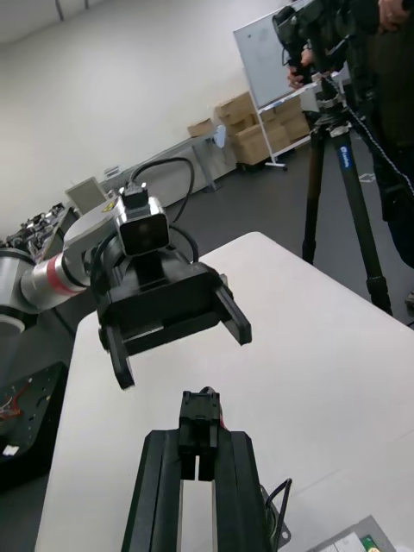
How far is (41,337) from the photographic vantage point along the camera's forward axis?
316.2 centimetres

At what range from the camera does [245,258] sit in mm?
1101

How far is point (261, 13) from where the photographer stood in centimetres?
489.6

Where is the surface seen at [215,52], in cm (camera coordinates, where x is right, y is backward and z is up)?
(18.9, -490.1, 328.4)

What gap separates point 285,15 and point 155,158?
4473 millimetres

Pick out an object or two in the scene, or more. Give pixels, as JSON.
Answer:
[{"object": "plug", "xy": [201, 424]}]

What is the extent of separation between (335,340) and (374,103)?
581 mm

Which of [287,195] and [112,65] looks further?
[112,65]

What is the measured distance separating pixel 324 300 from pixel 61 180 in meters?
5.030

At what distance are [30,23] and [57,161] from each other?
1670 millimetres

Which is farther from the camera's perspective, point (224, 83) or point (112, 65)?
point (224, 83)

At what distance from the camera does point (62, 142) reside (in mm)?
4814

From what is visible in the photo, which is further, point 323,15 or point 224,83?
point 224,83

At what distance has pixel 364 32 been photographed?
737 millimetres

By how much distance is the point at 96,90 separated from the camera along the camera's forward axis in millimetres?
4717

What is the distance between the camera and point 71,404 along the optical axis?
0.813 meters

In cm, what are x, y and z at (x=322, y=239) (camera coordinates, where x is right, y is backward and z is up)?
(94.3, -266.3, 29.6)

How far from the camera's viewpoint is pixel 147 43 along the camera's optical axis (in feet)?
15.360
